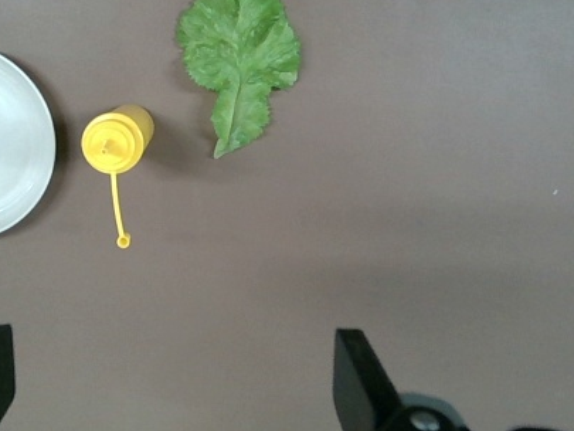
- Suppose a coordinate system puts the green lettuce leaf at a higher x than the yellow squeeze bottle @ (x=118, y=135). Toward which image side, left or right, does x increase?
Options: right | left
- right
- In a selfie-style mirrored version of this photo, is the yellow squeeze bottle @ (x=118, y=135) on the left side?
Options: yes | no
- no
